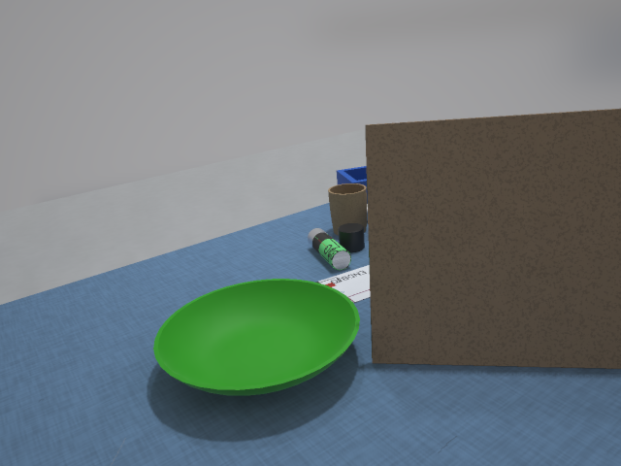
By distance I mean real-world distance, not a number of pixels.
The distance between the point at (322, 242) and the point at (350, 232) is 3.1 centimetres.
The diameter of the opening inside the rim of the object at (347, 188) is 3.9 centimetres.
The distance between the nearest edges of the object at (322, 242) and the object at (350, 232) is 0.6 centimetres.
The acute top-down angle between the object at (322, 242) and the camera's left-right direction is 71 deg.
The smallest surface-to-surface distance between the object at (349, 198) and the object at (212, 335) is 16.0 centimetres.
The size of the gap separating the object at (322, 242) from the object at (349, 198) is 2.6 centimetres.
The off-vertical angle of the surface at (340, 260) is 0 deg.
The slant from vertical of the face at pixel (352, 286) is 90 deg.
